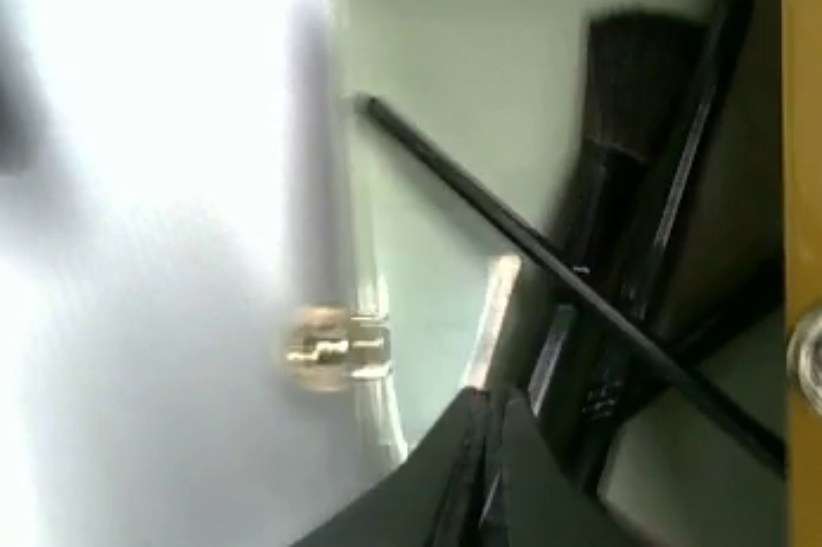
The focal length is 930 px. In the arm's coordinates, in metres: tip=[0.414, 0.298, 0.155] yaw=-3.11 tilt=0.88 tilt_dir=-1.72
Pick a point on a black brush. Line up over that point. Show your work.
Black brush: at (638, 50)
Going straight down, the gripper lands at: (411, 348)
Error right in the picture ≈ 0.053 m
Error up in the picture ≈ 0.080 m
Picture right, in the arm's axes = (cos(yaw), sin(yaw)) = (cos(-3.11), sin(-3.11)) = (-1.000, -0.032)
Picture up, in the arm's axes = (-sin(yaw), cos(yaw)) = (0.032, -1.000)
Move = error right × picture right + error up × picture up = 0.053 × (-1.000, -0.032) + 0.080 × (0.032, -1.000) = (-0.050, -0.082) m
New position = tip + move = (0.414, 0.298) + (-0.050, -0.082) = (0.364, 0.216) m
Length of the move = √((-0.050)² + (-0.082)²) = 0.096 m
Lined up before moving (within 0.02 m)? 0.096 ≥ 0.02, so no
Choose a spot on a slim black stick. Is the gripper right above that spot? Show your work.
Slim black stick: at (690, 382)
Going straight down, the gripper lands at: (411, 348)
Error right in the picture ≈ 0.065 m
Error up in the picture ≈ -0.005 m
Picture right, in the arm's axes = (cos(yaw), sin(yaw)) = (cos(-3.11), sin(-3.11)) = (-1.000, -0.032)
Picture up, in the arm's axes = (-sin(yaw), cos(yaw)) = (0.032, -1.000)
Move = error right × picture right + error up × picture up = 0.065 × (-1.000, -0.032) + (-0.005) × (0.032, -1.000) = (-0.065, 0.003) m
New position = tip + move = (0.414, 0.298) + (-0.065, 0.003) = (0.349, 0.301) m
Length of the move = √((-0.065)² + 0.003²) = 0.065 m
Lined up (within 0.02 m)? 0.065 ≥ 0.02, so no
